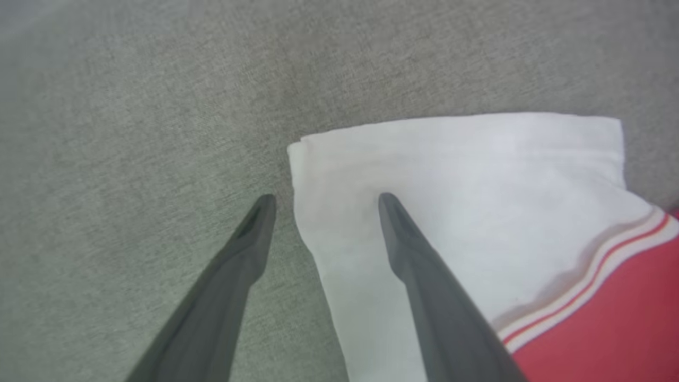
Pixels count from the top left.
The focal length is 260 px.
The actual distance between the spot at (x=255, y=23) and the spot at (x=242, y=234) is close to 87 mm.
Between the spot at (x=330, y=226) and the spot at (x=242, y=234), the greater distance from the camera belongs to the spot at (x=330, y=226).
The image puts the spot at (x=255, y=23) at a depth of 107 mm.
In camera coordinates, the spot at (x=356, y=364) has a depth of 117 mm.
The distance between the camera and the spot at (x=299, y=239) comes out to 112 mm.
The vector from the spot at (x=299, y=239) to the spot at (x=330, y=226) has a length of 17 mm.
